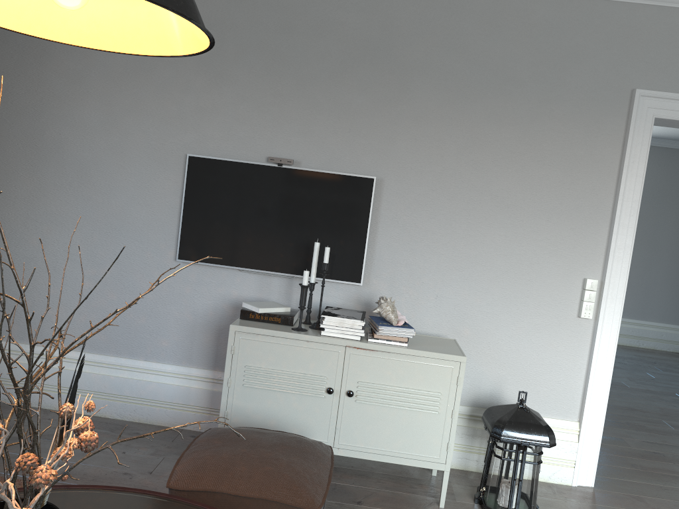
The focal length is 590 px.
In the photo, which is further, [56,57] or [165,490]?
[56,57]

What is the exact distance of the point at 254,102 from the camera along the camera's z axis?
10.8 feet

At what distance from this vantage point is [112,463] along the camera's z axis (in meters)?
2.89

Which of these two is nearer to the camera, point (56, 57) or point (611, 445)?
point (56, 57)

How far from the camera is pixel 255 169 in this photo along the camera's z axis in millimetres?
3272

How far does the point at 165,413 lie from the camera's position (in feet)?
11.2

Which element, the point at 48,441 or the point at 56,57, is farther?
the point at 56,57

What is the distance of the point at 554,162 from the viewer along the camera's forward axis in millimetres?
3209

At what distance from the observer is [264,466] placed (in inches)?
82.8

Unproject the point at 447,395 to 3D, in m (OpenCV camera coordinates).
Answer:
(0.52, 0.69, 2.81)

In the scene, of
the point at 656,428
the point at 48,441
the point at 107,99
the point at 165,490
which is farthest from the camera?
the point at 656,428

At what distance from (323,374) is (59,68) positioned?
2.28 metres

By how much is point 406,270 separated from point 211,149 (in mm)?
1292

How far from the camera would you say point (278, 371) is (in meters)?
2.85

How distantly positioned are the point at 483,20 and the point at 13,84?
266 cm

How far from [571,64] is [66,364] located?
331cm

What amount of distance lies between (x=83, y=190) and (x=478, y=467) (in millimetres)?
2745

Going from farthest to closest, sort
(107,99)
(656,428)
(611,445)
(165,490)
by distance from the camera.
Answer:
(656,428) → (611,445) → (107,99) → (165,490)

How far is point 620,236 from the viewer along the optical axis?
3195 mm

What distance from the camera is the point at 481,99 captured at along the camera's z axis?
10.5ft

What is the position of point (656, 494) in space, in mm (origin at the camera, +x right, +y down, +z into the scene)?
(1789, 1376, 3322)

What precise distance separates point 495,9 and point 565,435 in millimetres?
2373

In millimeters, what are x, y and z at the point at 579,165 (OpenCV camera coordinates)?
(1305, -465, 3201)
